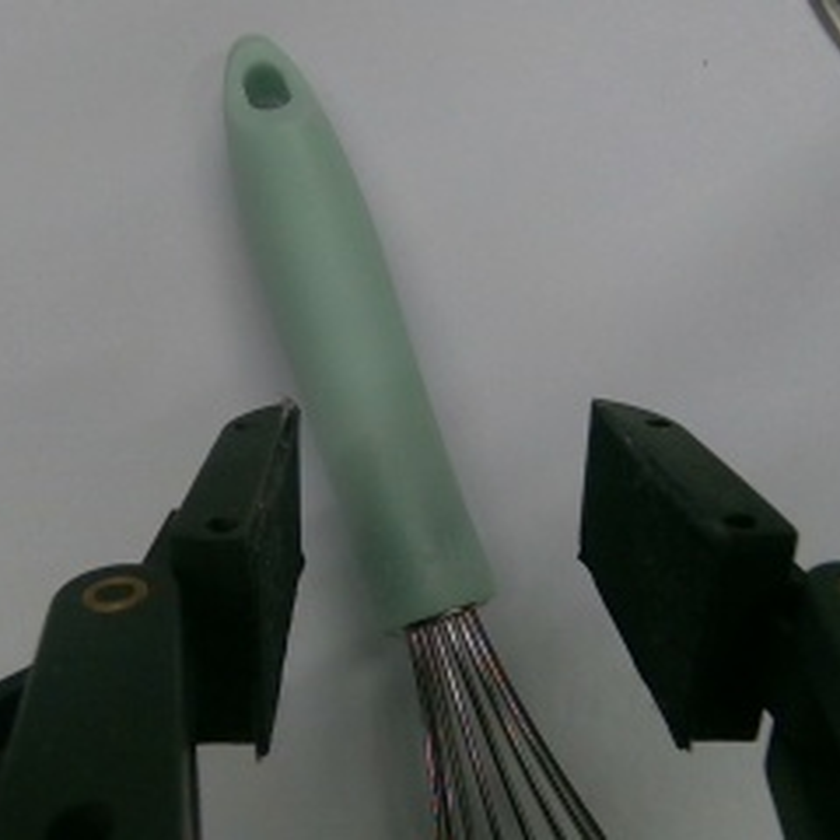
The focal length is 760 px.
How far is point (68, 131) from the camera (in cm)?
17.0
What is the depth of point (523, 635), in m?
0.149
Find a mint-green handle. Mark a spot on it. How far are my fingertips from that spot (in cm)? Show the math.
Where the fingertips would meet: at (429, 470), depth ~ 11.4 cm
Mint-green handle: at (306, 215), depth ~ 14.4 cm
Forward = object depth - fingertip depth = 14.4 - 11.4 = 3.0 cm
Right of the fingertips ~ -2.1 cm
Down from the fingertips ~ -4.6 cm
Total distance = sqrt(forward**2 + right**2 + down**2) = sqrt(3.0**2 + (-2.1)**2 + (-4.6)**2) = 5.9 cm
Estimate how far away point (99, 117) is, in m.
0.171
